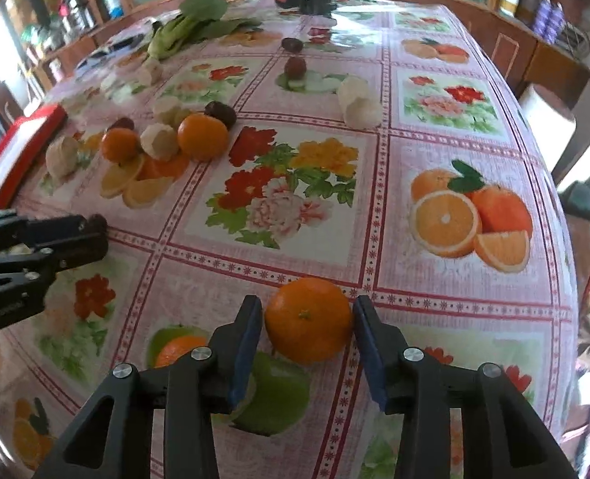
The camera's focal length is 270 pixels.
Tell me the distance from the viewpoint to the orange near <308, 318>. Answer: 97mm
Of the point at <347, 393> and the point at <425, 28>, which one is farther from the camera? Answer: the point at <425, 28>
